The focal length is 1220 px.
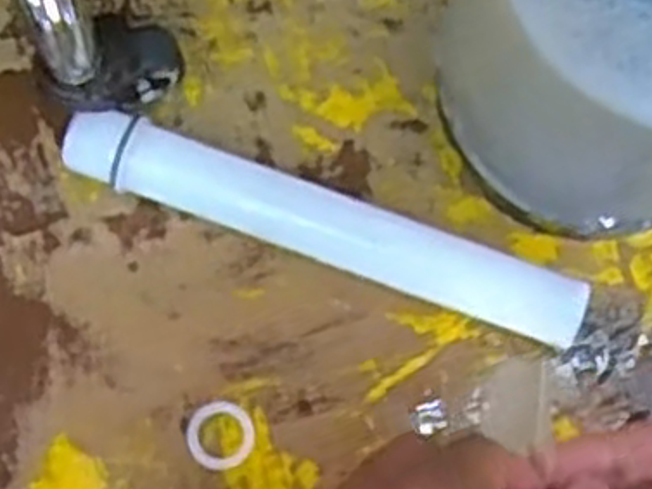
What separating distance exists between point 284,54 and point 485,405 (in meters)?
0.169

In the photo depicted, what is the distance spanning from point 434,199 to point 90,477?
0.179 m

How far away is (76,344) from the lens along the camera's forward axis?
49.7cm

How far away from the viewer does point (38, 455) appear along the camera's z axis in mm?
489

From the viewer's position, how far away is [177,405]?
0.492 m

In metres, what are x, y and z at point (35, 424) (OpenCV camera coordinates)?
(-0.117, 0.072, 0.492)

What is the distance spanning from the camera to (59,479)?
0.487m

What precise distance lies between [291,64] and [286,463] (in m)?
0.166

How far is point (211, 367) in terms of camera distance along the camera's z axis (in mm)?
496

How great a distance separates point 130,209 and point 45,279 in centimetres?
4.5

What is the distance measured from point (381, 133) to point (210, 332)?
0.109 meters

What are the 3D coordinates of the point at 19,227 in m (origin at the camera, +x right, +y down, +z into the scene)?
(-0.127, -0.007, 0.505)

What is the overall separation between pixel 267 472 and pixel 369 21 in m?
0.194

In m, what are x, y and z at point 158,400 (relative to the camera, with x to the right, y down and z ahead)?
(-0.068, 0.063, 0.493)

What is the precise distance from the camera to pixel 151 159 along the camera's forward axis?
1.590 feet

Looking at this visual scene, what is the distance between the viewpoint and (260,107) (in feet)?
1.684

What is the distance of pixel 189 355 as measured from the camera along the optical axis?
1.630 ft

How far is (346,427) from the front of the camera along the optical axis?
19.37 inches
